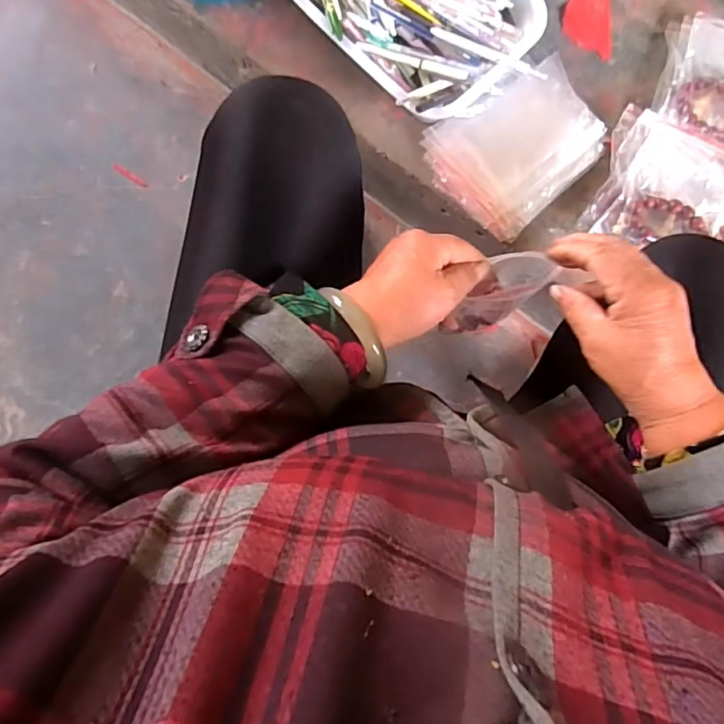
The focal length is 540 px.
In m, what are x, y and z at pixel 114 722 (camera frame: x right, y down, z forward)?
(-0.069, 0.099, 0.166)

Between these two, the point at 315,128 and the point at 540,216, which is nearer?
the point at 315,128

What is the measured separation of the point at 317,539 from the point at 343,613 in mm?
35

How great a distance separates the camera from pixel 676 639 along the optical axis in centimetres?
20.4

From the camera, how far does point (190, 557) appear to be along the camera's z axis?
211 millimetres

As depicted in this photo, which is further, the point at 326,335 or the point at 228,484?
the point at 326,335

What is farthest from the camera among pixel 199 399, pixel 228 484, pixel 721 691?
pixel 199 399

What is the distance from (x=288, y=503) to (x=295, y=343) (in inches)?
4.75

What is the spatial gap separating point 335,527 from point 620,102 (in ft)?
2.223

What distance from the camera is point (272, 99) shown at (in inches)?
14.46

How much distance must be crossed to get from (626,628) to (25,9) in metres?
1.107

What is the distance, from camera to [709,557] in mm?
321

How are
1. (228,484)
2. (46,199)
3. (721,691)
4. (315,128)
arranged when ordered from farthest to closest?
1. (46,199)
2. (315,128)
3. (228,484)
4. (721,691)

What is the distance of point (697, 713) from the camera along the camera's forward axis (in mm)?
182

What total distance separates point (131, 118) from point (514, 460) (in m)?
0.824

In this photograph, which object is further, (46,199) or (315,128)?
(46,199)

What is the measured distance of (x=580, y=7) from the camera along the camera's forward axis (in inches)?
25.57

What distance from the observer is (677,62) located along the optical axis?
0.622 m

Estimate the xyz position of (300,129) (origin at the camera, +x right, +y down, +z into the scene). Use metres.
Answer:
(-0.043, -0.166, 0.366)

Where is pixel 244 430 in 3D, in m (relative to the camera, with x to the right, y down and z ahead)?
(-0.066, 0.037, 0.315)

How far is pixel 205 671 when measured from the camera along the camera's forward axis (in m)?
0.165

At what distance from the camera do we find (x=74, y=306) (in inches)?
31.58

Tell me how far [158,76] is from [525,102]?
591 mm
